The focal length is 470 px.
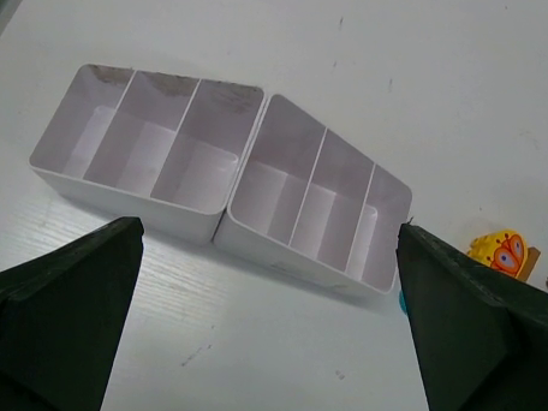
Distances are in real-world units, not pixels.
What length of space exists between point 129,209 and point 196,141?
0.098 metres

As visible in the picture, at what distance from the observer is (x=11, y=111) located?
16.14 inches

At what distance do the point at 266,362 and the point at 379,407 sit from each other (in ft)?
0.354

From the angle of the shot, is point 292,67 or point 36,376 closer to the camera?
point 36,376

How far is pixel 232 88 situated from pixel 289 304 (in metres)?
0.199

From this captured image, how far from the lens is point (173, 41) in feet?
1.498

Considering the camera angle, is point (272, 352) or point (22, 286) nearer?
point (22, 286)

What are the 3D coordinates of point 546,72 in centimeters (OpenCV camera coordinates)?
(32.8, -16.0, 54.8)

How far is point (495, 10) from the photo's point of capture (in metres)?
0.555

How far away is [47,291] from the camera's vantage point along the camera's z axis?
9.4 cm

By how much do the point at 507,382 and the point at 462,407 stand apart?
2.2cm

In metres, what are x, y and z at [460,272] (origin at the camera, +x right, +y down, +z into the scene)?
(0.040, 0.014, 0.100)

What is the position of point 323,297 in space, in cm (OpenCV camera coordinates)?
(4.5, 8.2, 42.9)

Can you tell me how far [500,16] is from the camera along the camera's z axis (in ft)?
1.817

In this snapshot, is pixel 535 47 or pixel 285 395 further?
pixel 535 47

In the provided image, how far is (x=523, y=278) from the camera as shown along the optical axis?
439mm

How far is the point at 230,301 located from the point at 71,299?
1.025ft

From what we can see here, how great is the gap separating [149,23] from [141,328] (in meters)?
0.286

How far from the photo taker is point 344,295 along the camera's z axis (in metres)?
0.432

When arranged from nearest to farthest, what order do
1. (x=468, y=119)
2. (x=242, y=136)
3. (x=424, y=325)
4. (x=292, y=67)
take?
(x=424, y=325)
(x=242, y=136)
(x=292, y=67)
(x=468, y=119)

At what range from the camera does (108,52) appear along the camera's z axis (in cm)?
44.1

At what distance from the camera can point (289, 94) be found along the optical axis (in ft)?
1.538

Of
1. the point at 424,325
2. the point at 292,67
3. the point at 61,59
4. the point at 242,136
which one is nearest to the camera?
the point at 424,325
